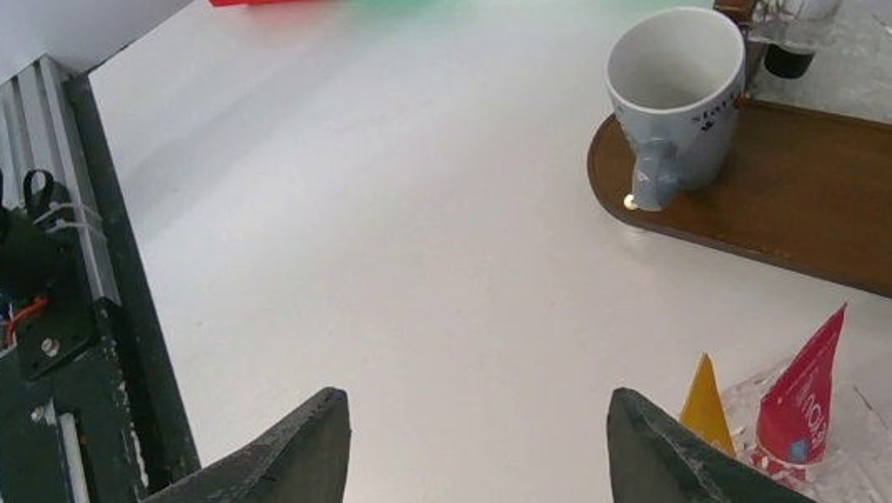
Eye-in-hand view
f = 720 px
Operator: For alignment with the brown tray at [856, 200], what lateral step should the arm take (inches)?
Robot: right: 8.0 in
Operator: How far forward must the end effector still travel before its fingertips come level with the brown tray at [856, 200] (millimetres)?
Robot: 215 mm
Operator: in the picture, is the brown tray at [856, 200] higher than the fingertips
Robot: yes
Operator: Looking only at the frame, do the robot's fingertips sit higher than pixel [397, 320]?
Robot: no
